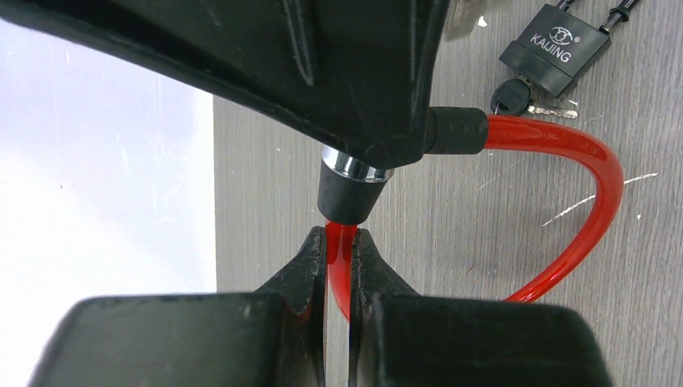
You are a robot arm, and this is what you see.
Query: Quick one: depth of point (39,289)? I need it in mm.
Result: 520mm
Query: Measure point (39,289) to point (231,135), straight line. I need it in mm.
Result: 373mm
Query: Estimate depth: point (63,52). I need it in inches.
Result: 20.1in
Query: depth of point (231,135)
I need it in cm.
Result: 61.8cm
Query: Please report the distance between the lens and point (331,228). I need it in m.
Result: 0.137m
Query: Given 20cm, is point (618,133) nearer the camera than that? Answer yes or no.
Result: no
